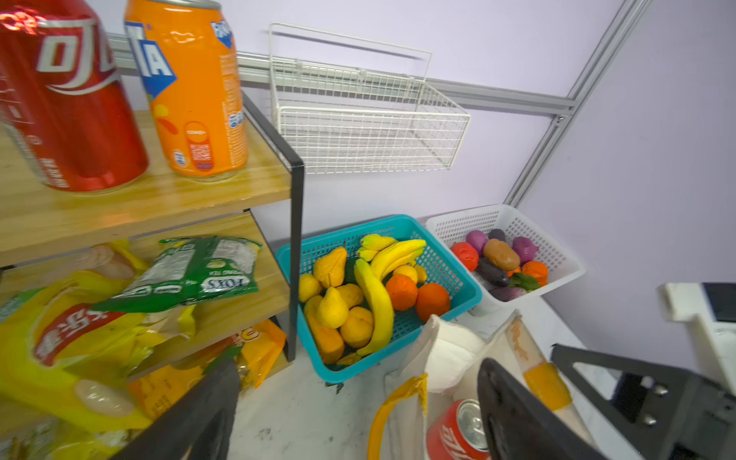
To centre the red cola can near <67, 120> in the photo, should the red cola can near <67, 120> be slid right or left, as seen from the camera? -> Right.
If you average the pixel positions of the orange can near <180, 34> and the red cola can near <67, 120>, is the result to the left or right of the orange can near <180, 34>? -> Left.
